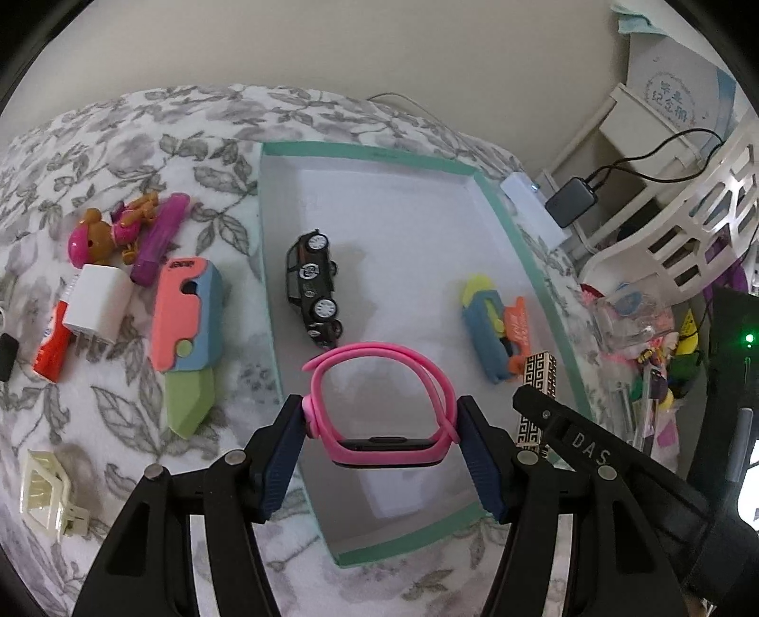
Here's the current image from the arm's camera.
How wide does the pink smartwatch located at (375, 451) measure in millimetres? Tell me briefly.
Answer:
roughly 60 millimeters
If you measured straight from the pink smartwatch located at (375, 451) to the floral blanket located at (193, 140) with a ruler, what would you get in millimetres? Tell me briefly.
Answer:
~316 millimeters
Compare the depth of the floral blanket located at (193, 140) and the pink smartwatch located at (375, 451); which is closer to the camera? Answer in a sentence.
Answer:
The pink smartwatch is the nearer one.
